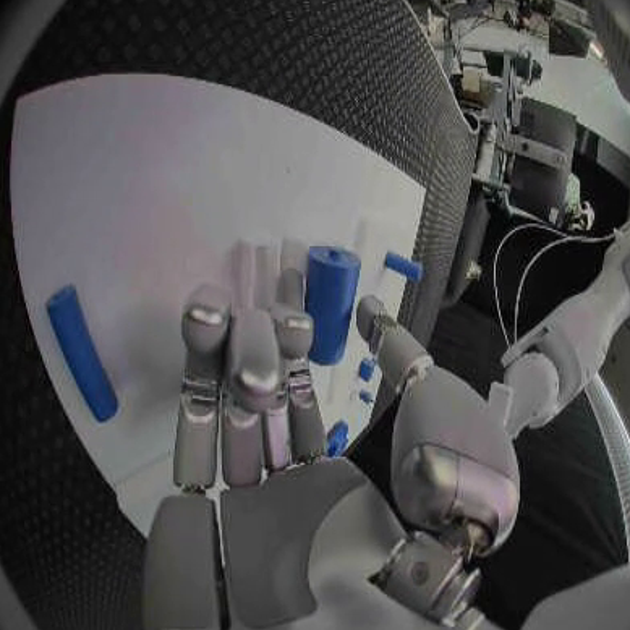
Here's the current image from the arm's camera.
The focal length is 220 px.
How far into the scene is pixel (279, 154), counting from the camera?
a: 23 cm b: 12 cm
b
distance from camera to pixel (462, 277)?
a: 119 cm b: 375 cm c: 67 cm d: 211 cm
a
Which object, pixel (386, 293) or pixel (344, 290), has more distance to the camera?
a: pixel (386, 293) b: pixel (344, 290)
a
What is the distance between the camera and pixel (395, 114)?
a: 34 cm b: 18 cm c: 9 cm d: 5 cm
b
